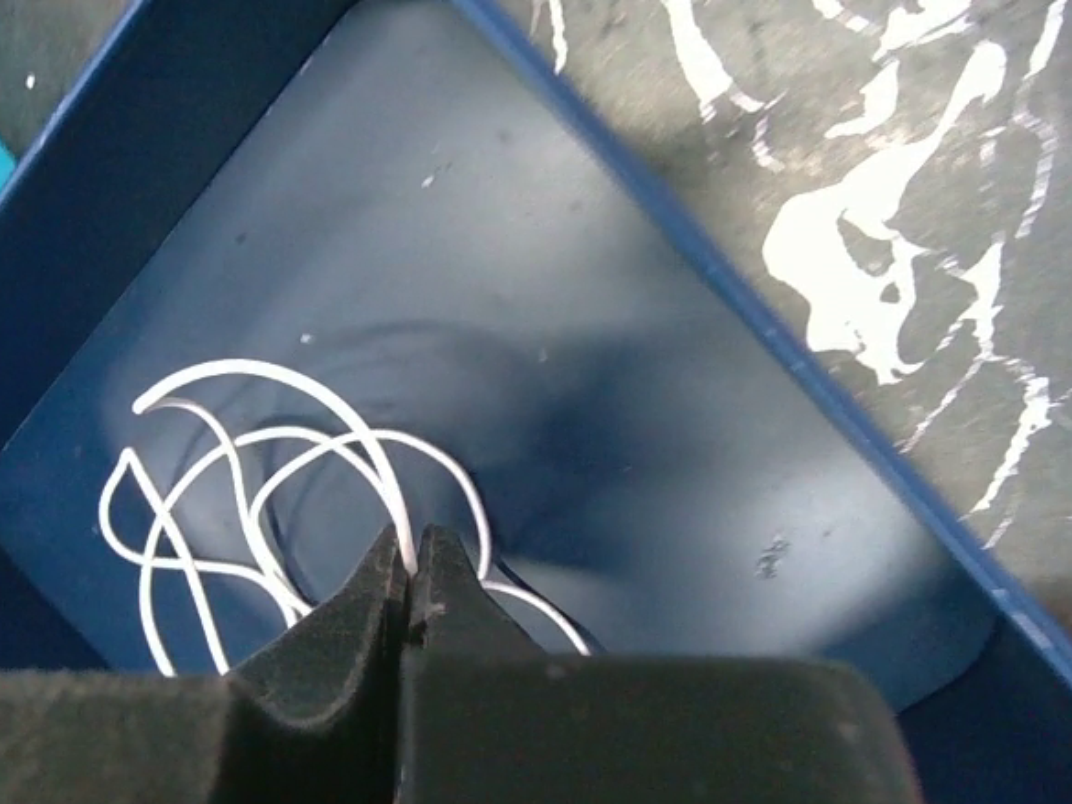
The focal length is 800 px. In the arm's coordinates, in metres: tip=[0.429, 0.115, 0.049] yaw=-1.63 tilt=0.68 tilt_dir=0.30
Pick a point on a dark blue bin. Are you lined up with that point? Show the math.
Dark blue bin: at (323, 191)
Going straight down, the gripper lands at: (457, 494)
Offset right in the picture ≈ -0.029 m
Offset up in the picture ≈ 0.065 m
Picture right, in the arm's axes = (cos(yaw), sin(yaw)) = (cos(-1.63), sin(-1.63)) = (-0.059, -0.998)
Picture up, in the arm's axes = (-sin(yaw), cos(yaw)) = (0.998, -0.059)
Move = offset right × picture right + offset up × picture up = -0.029 × (-0.059, -0.998) + 0.065 × (0.998, -0.059) = (0.067, 0.025) m
Target = tip + move = (0.429, 0.115) + (0.067, 0.025) = (0.496, 0.140) m
Length of the move = √(0.067² + 0.025²) = 0.072 m
Lined up (within 0.02 m)? 0.072 ≥ 0.02, so no
